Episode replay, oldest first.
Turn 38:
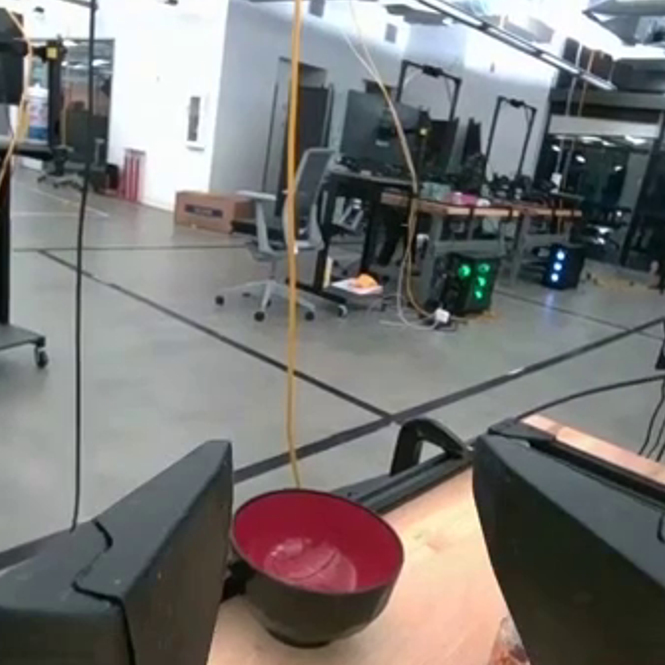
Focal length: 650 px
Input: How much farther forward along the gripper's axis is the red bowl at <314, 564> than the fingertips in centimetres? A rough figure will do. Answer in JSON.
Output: {"answer_cm": 26}
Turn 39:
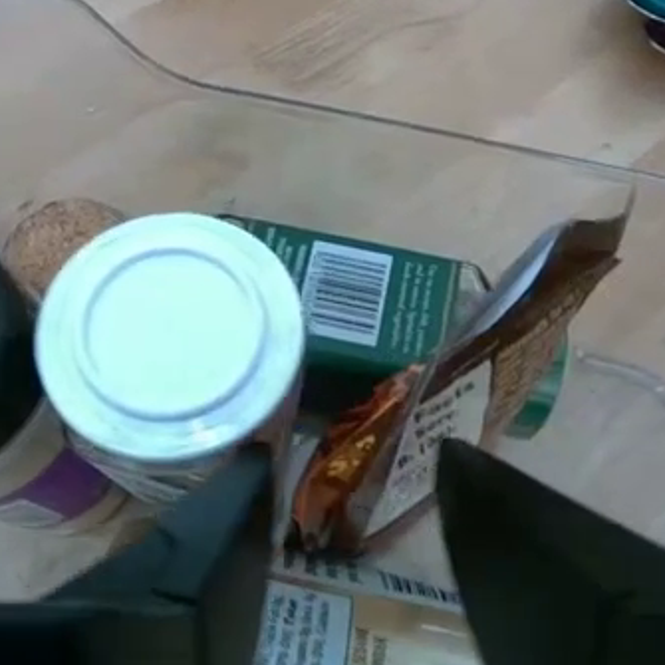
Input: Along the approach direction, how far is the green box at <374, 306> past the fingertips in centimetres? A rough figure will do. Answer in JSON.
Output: {"answer_cm": 8}
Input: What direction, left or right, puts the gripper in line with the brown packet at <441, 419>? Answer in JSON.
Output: {"answer": "right"}
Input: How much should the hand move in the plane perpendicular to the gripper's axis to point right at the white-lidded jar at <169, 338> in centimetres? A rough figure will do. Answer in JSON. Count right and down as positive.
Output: {"right_cm": -3, "down_cm": -2}
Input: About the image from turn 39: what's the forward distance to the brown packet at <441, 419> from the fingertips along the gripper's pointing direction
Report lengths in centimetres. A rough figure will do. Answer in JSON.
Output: {"answer_cm": 2}
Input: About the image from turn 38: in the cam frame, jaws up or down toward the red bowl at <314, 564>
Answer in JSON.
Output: {"answer": "down"}
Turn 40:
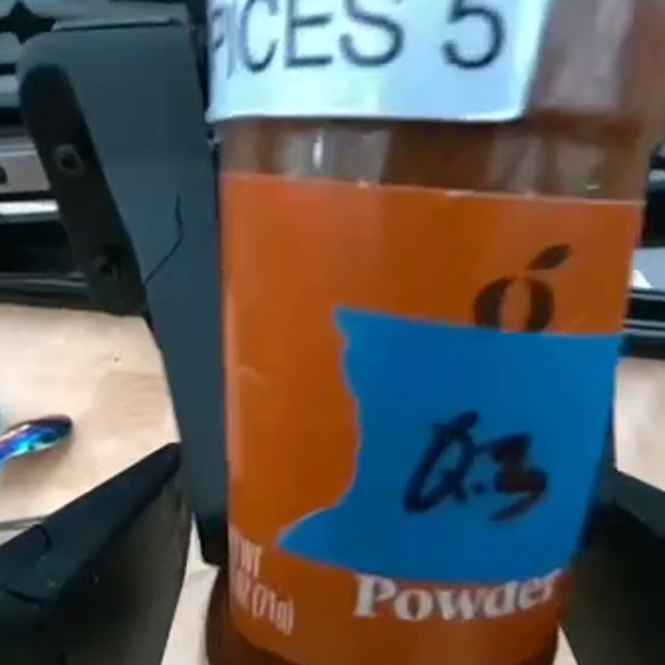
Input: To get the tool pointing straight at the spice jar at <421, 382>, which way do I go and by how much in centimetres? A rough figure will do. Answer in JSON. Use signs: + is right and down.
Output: {"right_cm": 0, "down_cm": -3}
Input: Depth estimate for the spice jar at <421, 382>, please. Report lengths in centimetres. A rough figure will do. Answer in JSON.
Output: {"answer_cm": 6}
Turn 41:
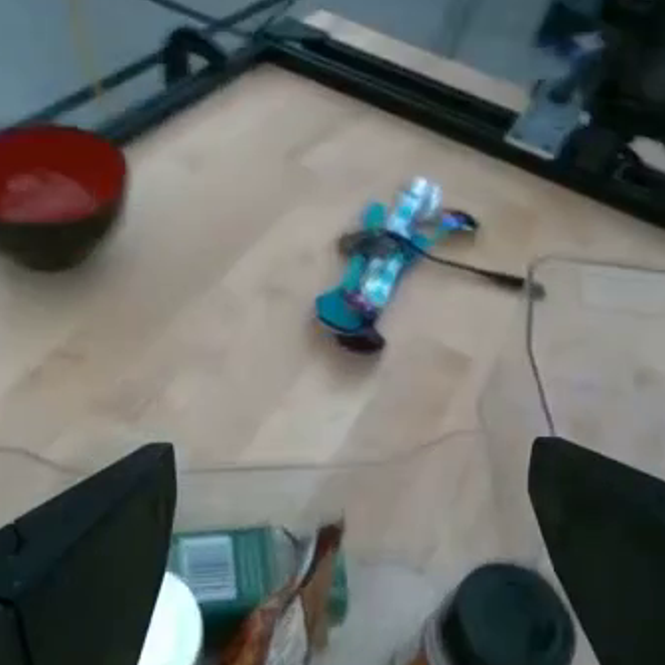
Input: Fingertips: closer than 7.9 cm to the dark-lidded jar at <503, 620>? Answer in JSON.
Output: {"answer": false}
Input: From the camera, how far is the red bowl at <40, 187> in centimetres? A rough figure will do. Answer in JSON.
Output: {"answer_cm": 45}
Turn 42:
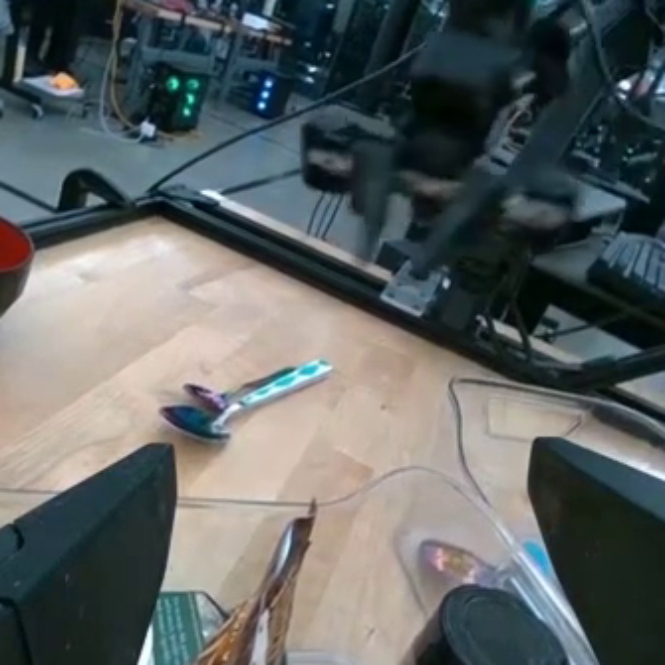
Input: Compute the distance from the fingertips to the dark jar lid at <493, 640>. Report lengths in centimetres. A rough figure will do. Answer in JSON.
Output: {"answer_cm": 13}
